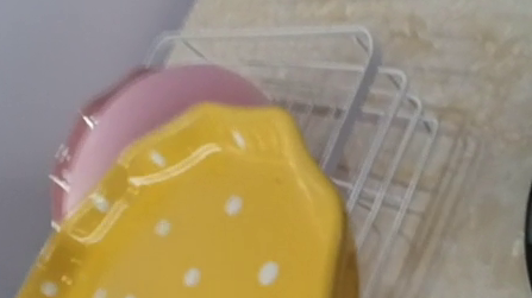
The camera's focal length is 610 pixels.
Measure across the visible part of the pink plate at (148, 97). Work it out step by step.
True size ≈ 14.3 cm
Edges: (53, 170), (229, 71)
Size in the image = √((229 − 53)² + (170 − 71)²) = 202 px
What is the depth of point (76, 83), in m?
0.80
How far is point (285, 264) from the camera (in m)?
0.17
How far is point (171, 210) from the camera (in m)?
0.23
